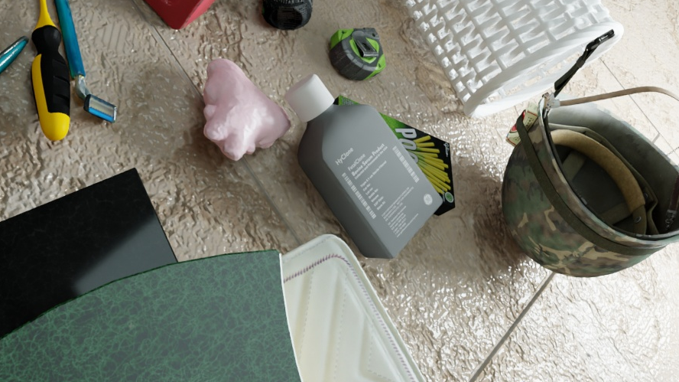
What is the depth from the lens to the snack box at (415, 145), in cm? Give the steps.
Opposite edges: (339, 95), (446, 212)
Physical size across the view: about 16.5 cm
Size in pixels = sqrt((446 - 339)^2 + (212 - 95)^2) = 159 px
Focal length: about 700 px
Distance = focal length * physical size / size in pixels = 700 * 16.5 / 159 = 72.6 cm
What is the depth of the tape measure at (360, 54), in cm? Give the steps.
Opposite edges: (328, 57), (385, 57)
Physical size across the view: about 6.3 cm
Size in pixels = 385 - 328 = 57 px
Distance = focal length * physical size / size in pixels = 700 * 6.3 / 57 = 77.4 cm
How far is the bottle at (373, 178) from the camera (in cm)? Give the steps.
Opposite edges: (297, 82), (409, 241)
Physical size across the view: about 18.1 cm
Size in pixels = sqrt((409 - 297)^2 + (241 - 82)^2) = 194 px
Distance = focal length * physical size / size in pixels = 700 * 18.1 / 194 = 65.3 cm
